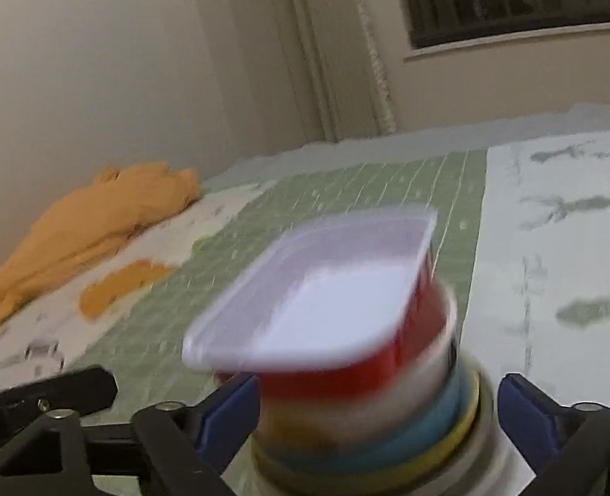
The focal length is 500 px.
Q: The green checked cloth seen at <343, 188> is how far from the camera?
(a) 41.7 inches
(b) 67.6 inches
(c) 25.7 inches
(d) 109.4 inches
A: (a)
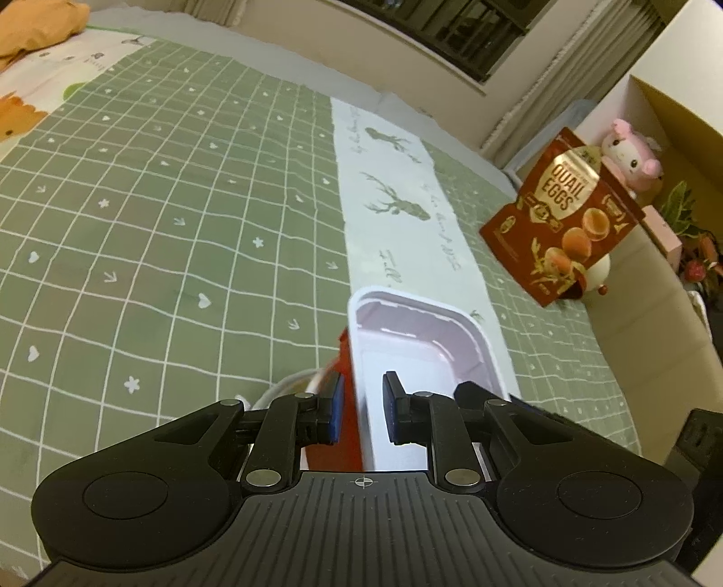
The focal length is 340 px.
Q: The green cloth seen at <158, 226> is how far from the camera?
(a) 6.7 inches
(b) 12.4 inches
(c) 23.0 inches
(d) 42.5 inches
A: (b)
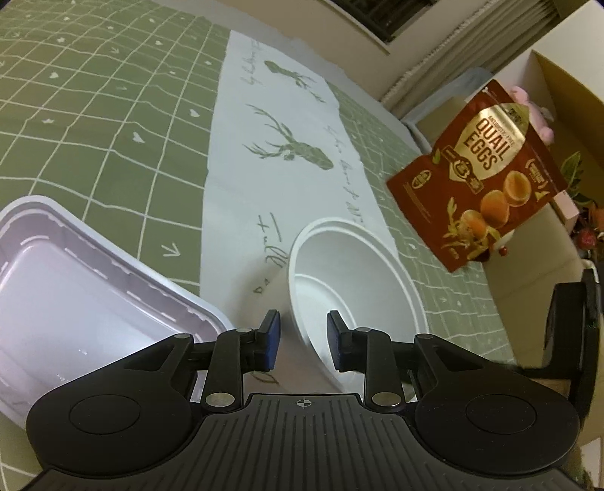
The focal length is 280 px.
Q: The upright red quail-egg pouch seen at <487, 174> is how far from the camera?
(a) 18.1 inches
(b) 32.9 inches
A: (a)
